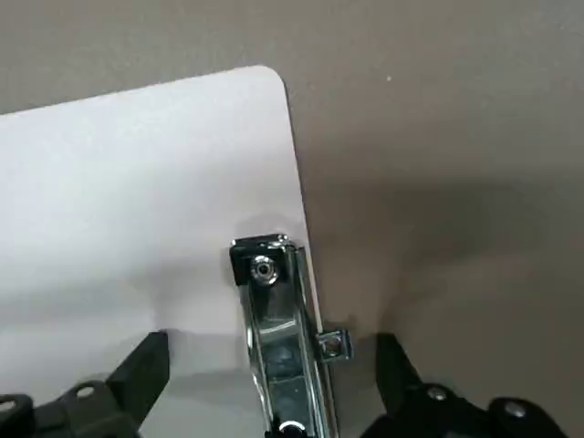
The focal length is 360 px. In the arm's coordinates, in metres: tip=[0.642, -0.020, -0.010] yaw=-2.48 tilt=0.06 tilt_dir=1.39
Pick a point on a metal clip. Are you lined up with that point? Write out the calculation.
Metal clip: at (283, 337)
Where the gripper would land: (274, 338)
Gap right in the image: about 0.006 m
Gap up in the image: about 0.012 m
Image right, in the arm's axes = (cos(yaw), sin(yaw)) = (cos(-2.48), sin(-2.48)) = (-0.789, -0.614)
Image up, in the arm's axes = (-sin(yaw), cos(yaw)) = (0.614, -0.789)
Move = gap right * image right + gap up * image up = 0.006 * (-0.789, -0.614) + 0.012 * (0.614, -0.789) = (0.003, -0.013) m
New position = tip + move = (0.642, -0.020) + (0.003, -0.013) = (0.645, -0.033) m
Length of the move = sqrt(0.003^2 + (-0.013)^2) = 0.013 m
Lined up (within 0.02 m)? 0.013 < 0.02, so yes
